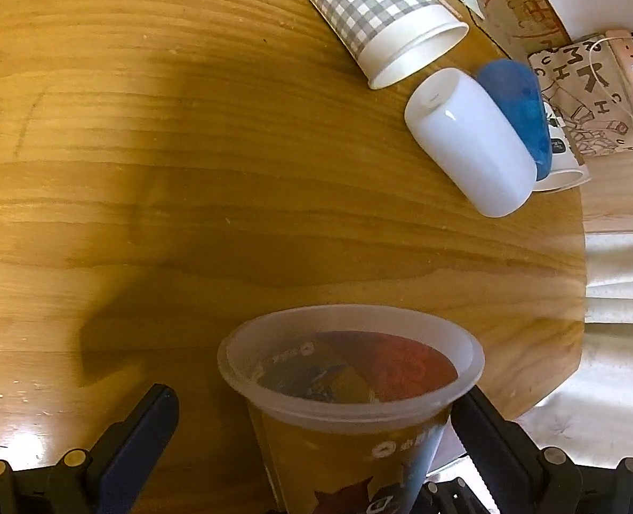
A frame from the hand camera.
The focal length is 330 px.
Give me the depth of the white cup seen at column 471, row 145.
16.8 centimetres
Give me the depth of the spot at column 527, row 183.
18.0 centimetres
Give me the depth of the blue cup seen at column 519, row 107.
21.7 centimetres
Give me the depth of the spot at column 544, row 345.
32.2 centimetres
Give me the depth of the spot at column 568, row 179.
26.7 centimetres
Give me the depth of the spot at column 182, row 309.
12.2 centimetres
